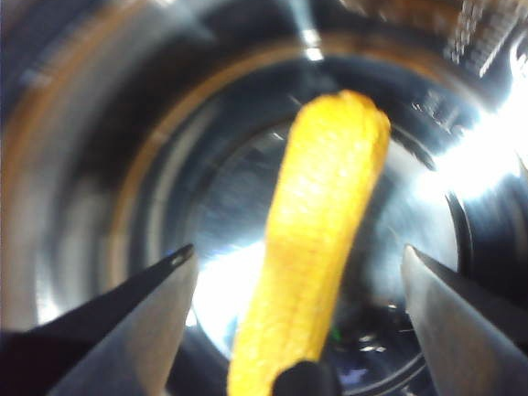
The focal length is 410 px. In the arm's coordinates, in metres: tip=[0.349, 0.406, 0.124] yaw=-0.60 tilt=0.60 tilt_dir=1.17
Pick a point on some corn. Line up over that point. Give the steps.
Corn: at (310, 268)
Where the gripper would land: (304, 256)
Gap right in the picture: about 0.002 m
Gap up in the picture: about -0.005 m
Picture right, in the arm's axes = (cos(yaw), sin(yaw)) = (cos(-0.60), sin(-0.60)) = (0.825, -0.565)
Picture up, in the arm's axes = (-sin(yaw), cos(yaw)) = (0.565, 0.825)
Move = gap right * picture right + gap up * picture up = 0.002 * (0.825, -0.565) + (-0.005) * (0.565, 0.825) = (-0.001, -0.005) m
Goal = tip + move = (0.349, 0.406) + (-0.001, -0.005) = (0.348, 0.401) m
Length of the move = sqrt((-0.001)^2 + (-0.005)^2) = 0.005 m
Lined up before moving (within 0.02 m)? 0.005 < 0.02, so yes
